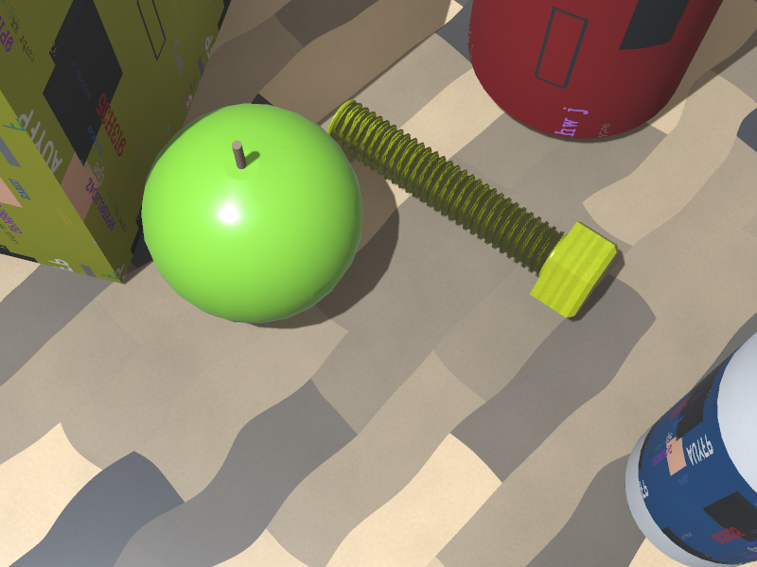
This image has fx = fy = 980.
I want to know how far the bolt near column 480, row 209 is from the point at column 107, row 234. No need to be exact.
roughly 11 cm
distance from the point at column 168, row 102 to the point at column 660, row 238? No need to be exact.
roughly 16 cm
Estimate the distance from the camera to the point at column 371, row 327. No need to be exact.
roughly 29 cm
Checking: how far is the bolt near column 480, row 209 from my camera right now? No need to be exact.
roughly 29 cm
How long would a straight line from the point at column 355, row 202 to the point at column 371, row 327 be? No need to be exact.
roughly 5 cm
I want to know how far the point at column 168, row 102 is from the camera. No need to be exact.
roughly 30 cm
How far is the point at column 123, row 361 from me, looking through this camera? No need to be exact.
roughly 29 cm
